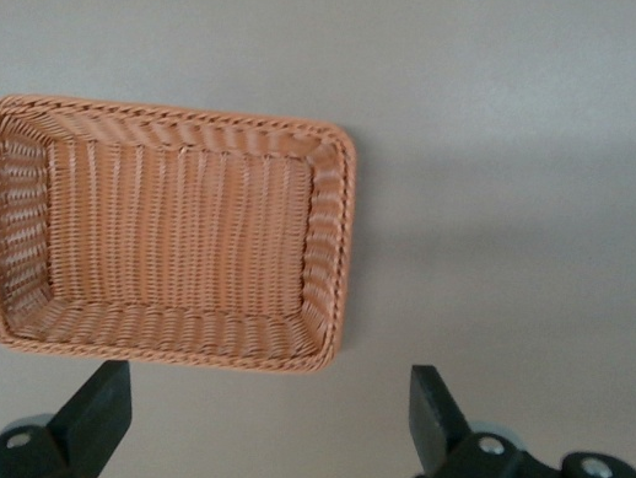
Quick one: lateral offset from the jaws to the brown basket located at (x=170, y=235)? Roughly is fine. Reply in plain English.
That's 5 inches left.
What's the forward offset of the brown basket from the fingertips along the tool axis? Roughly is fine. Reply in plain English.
13 inches.
